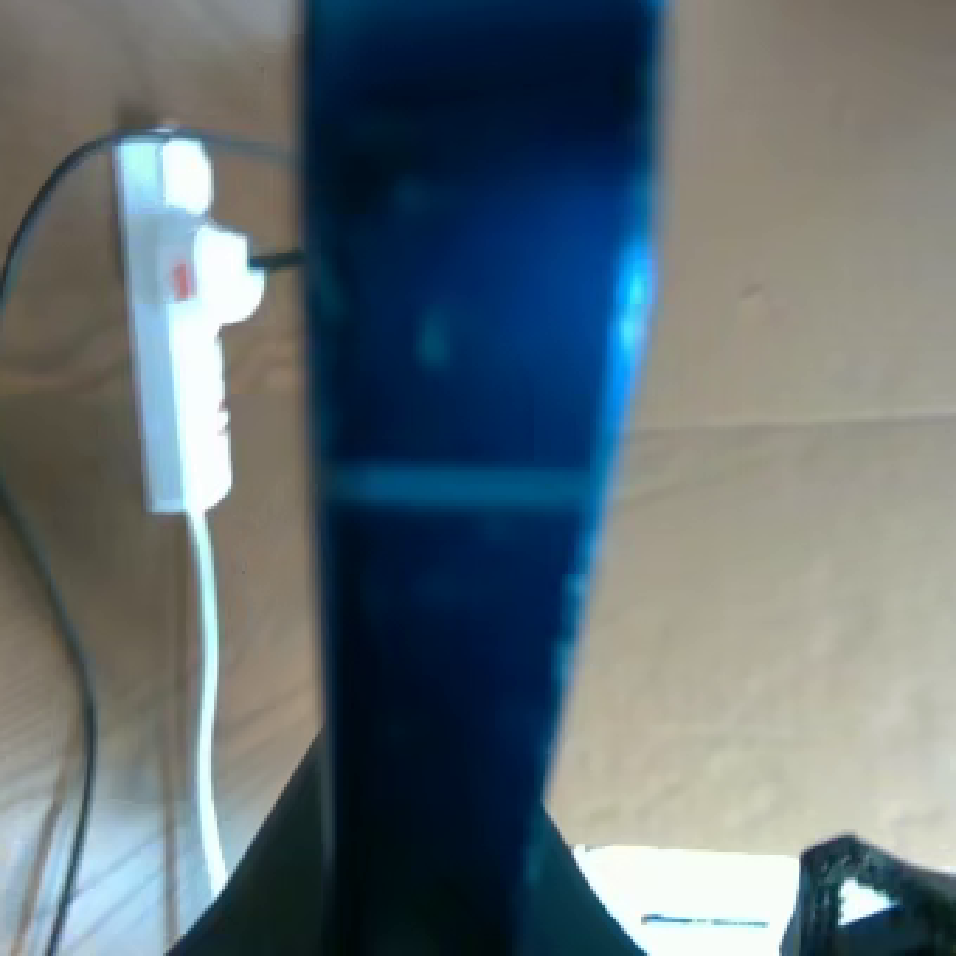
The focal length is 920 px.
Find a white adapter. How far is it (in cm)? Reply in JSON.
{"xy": [195, 285], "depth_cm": 46.1}
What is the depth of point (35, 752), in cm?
40.1
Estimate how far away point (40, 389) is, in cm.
41.5
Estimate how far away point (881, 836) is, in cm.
83.5
